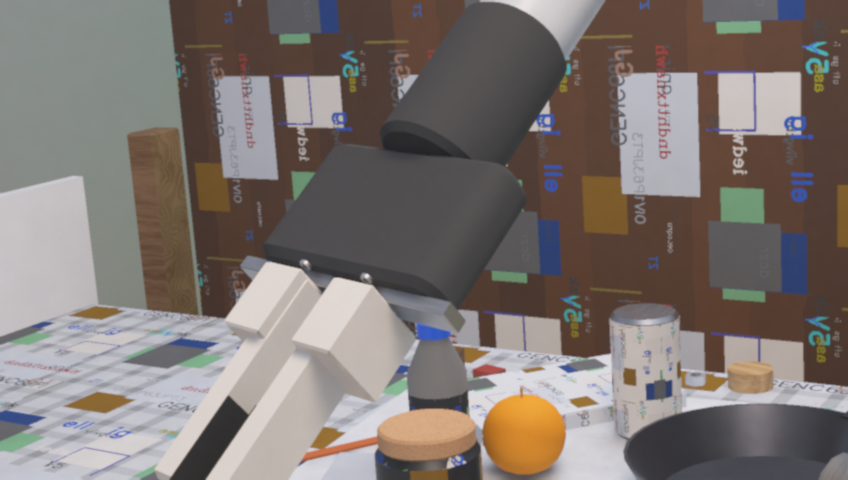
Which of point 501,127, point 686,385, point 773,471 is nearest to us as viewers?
point 501,127

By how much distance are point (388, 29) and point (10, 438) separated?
31.38 inches

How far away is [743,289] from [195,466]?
4.445 feet

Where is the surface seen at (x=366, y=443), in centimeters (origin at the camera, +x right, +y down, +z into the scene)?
(-5.6, 20.0, 136.4)

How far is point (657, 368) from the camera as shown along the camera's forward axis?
1307mm

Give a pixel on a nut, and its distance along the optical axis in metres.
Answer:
(695, 379), 1.479 metres

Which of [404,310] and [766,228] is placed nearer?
[404,310]

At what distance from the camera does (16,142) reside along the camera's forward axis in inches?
170.24

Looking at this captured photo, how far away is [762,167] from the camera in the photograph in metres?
1.707

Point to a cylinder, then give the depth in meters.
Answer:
[750,377], 1.442 meters

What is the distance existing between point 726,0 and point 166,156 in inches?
60.45

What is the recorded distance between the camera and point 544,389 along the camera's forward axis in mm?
1450

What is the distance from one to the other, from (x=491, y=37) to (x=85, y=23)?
4.095 meters

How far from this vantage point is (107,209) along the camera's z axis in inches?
179.66

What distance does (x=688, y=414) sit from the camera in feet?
4.172

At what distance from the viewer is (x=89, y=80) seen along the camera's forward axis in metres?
4.467

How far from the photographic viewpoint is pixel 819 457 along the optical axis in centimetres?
124.3

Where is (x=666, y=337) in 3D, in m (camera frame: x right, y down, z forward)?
(0.228, 0.092, 1.305)
